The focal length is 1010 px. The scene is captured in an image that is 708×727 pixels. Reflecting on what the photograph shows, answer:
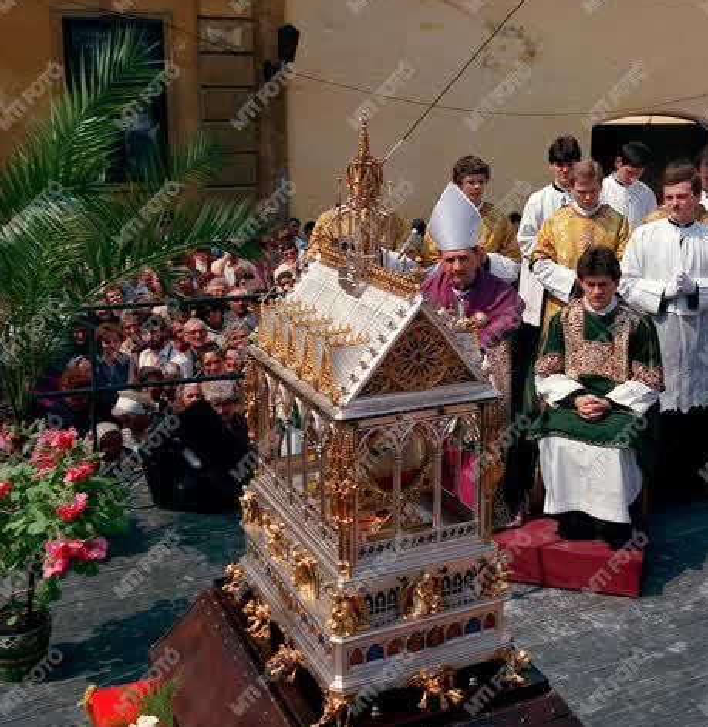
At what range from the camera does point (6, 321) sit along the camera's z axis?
205 inches

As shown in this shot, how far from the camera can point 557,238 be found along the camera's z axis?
6.67 m

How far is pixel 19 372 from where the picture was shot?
5.27 m

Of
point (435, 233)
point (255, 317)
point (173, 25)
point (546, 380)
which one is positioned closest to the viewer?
point (435, 233)

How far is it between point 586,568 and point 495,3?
11236 millimetres

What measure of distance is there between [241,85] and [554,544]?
31.4ft

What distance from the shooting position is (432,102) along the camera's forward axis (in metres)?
14.6

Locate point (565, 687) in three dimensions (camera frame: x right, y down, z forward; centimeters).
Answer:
(90, 137, 429)

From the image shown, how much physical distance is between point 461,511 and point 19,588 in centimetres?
277

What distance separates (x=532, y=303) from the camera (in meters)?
7.49

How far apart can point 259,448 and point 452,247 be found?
1.46m

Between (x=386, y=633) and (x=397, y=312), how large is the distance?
0.95 meters

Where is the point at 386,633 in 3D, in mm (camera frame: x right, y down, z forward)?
(97, 800, 3019)

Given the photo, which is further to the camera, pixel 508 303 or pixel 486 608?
pixel 508 303

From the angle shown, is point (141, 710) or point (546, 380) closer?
point (141, 710)

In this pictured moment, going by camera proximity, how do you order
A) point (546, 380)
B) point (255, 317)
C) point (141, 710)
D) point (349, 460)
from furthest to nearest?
point (255, 317)
point (546, 380)
point (141, 710)
point (349, 460)

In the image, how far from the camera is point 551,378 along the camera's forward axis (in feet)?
18.2

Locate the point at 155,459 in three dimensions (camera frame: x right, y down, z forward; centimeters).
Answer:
(-118, 57, 608)

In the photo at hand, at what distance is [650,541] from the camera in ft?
18.6

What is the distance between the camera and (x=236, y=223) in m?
5.45

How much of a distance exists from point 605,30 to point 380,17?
12.6 feet

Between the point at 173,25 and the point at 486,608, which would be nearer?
the point at 486,608

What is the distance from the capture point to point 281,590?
3.41m
